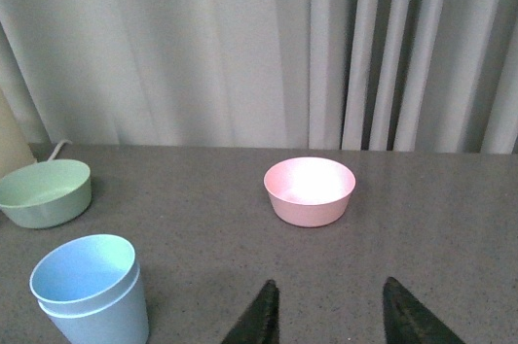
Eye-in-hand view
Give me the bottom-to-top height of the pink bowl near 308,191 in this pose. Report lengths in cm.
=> approx. 4.3 centimetres
